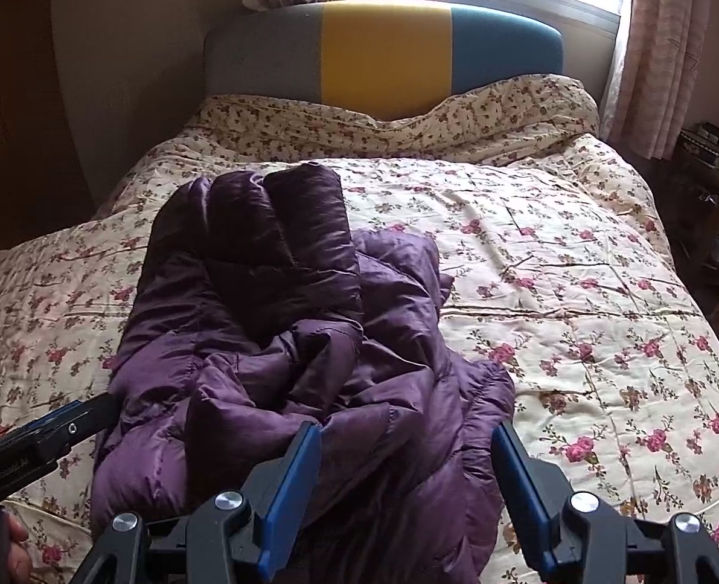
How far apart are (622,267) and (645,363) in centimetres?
16.9

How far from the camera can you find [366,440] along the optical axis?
161 mm

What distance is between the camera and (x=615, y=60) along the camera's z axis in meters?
0.944

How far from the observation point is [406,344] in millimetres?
221

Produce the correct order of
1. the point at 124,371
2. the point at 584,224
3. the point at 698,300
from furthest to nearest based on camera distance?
the point at 698,300, the point at 584,224, the point at 124,371

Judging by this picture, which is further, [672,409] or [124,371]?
[672,409]

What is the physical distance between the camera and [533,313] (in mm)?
367

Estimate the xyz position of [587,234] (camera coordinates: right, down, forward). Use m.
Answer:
(0.337, -0.097, 0.478)

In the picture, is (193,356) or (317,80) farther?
(317,80)

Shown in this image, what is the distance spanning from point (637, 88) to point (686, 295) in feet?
3.591

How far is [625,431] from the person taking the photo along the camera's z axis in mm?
250

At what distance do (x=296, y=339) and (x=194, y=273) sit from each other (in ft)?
0.317

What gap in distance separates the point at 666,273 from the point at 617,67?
1.075 metres

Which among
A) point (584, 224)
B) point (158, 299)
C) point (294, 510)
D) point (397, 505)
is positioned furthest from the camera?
point (584, 224)

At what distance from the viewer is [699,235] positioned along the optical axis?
1.053 m

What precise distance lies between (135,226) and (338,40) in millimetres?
791

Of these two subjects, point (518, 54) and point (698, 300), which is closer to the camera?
point (518, 54)

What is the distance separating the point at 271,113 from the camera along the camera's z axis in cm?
99.4

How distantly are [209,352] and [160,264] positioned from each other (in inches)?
4.01

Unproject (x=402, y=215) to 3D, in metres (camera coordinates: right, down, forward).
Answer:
(0.059, -0.107, 0.511)

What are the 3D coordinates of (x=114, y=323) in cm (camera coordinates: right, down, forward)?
(-29.7, 2.7, 37.6)

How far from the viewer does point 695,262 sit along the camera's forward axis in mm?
1084

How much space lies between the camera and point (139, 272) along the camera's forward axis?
17.68 inches
